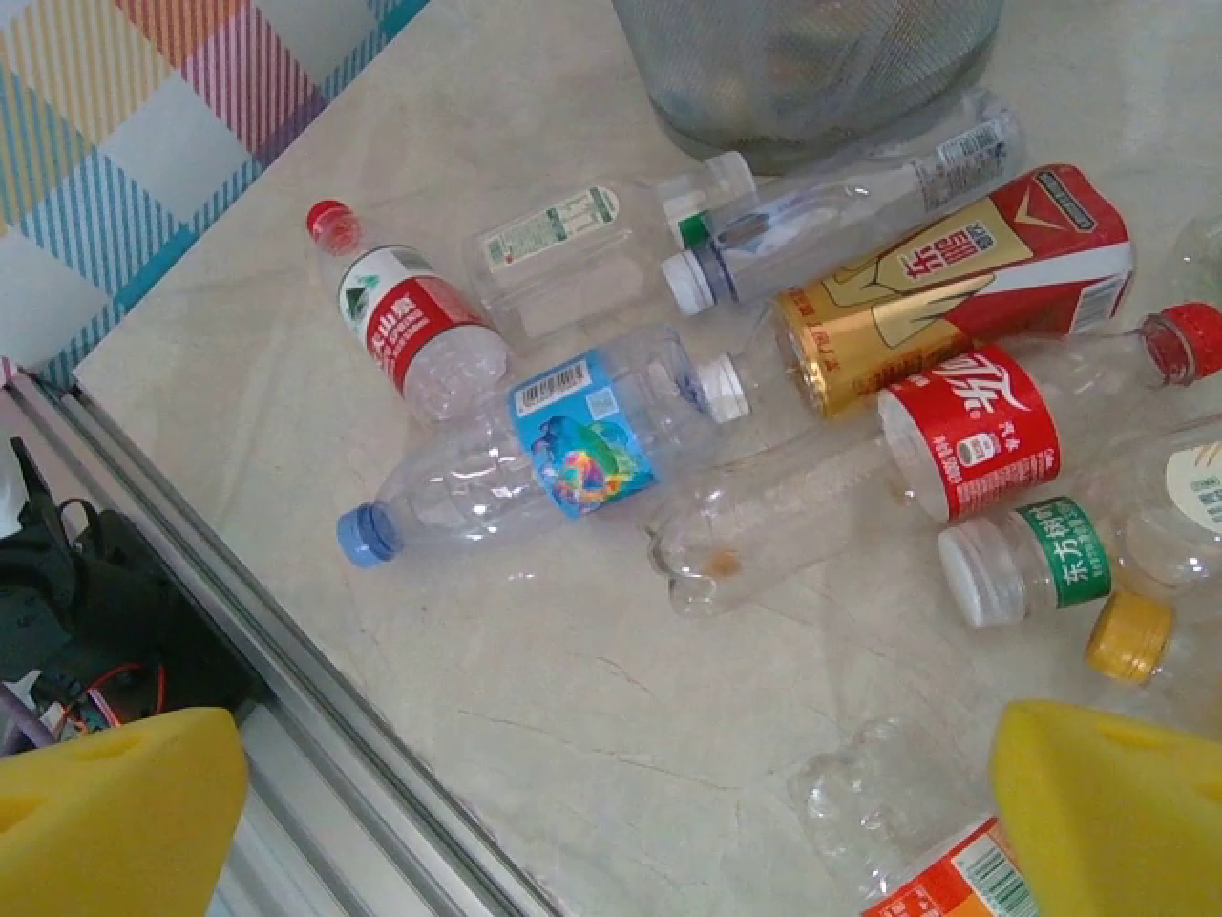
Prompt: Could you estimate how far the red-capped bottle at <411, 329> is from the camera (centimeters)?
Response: Looks like 39.7 cm.

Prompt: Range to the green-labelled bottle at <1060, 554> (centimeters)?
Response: 26.7 cm.

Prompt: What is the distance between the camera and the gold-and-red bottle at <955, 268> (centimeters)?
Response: About 31.0 cm from the camera.

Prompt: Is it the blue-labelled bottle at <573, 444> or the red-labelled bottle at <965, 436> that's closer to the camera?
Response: That's the red-labelled bottle.

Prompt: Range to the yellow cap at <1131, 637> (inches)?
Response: Looks like 9.9 in.

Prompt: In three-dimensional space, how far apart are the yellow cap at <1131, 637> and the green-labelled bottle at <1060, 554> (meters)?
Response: Approximately 0.034 m.

